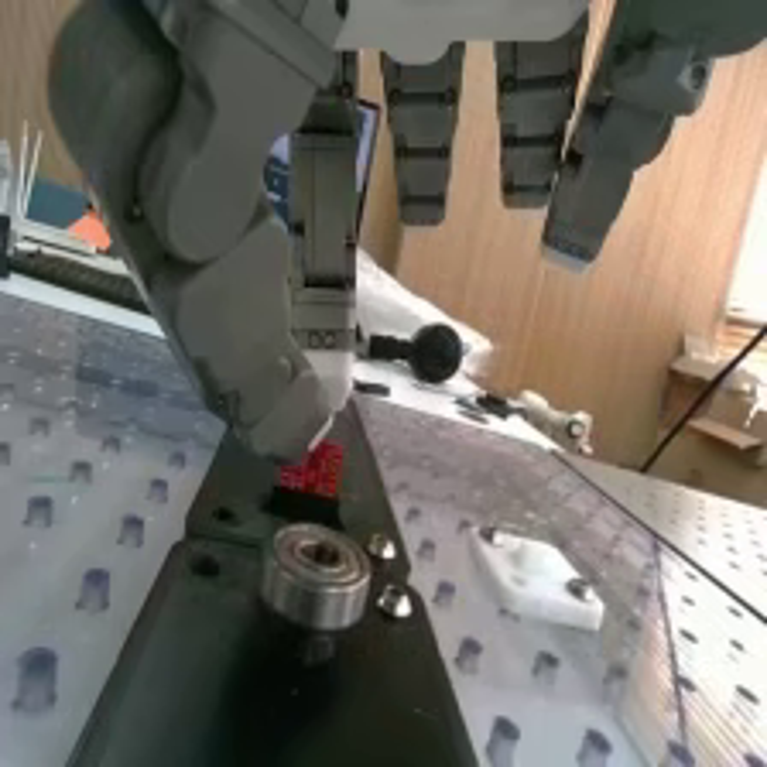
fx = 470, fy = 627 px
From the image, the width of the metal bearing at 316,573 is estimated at 2 cm.
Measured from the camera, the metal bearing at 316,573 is 10 cm away.
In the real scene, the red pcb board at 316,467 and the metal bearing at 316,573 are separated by 6 cm, point to point.
